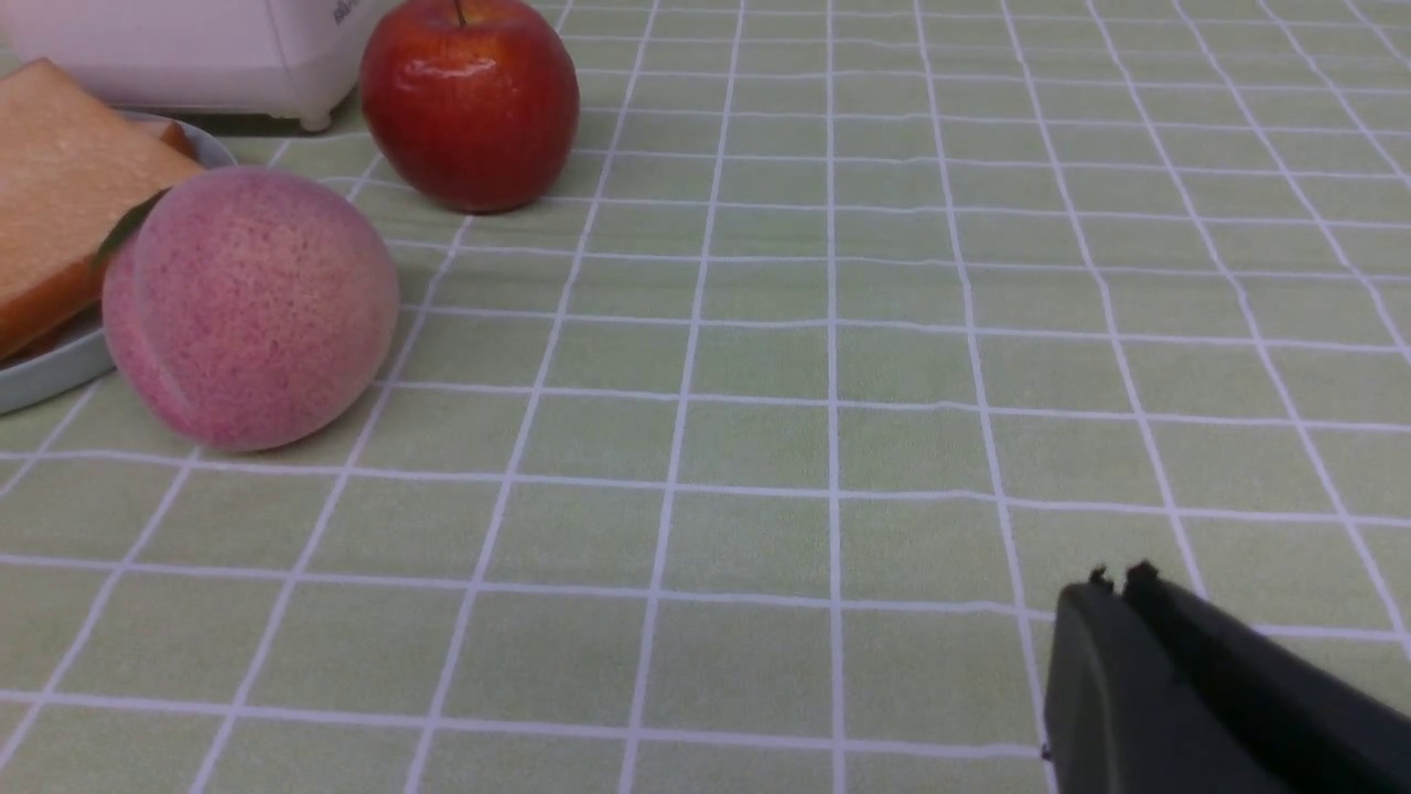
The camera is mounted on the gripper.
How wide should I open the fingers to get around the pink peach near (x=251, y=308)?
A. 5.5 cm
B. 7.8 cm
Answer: B
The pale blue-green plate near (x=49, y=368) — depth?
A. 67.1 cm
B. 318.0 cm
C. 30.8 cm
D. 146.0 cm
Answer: C
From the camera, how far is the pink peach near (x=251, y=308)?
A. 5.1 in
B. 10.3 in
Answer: B
